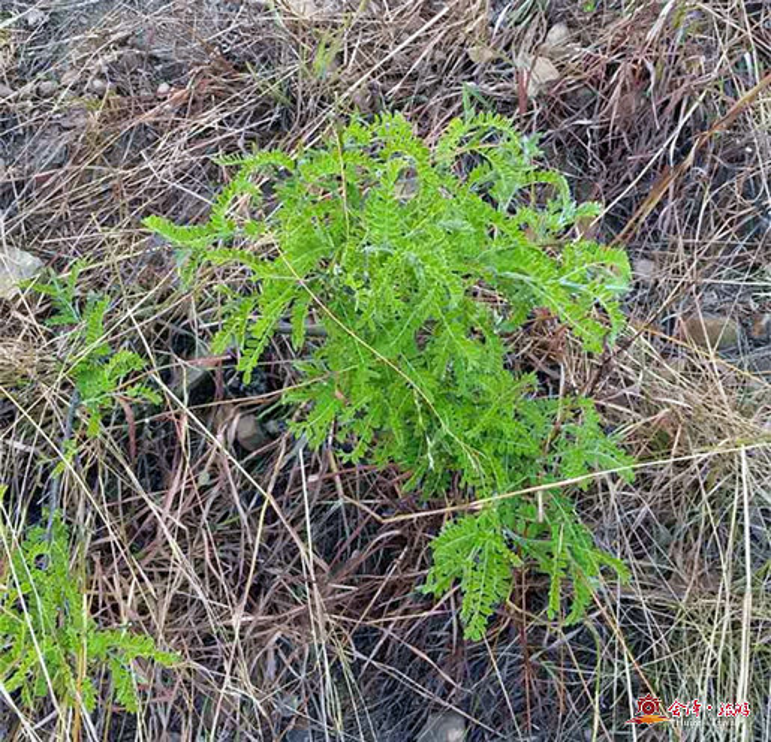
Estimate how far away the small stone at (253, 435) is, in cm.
186.2
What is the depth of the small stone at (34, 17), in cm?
242.4
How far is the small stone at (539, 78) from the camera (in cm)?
216.6
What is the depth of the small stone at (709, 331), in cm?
201.8
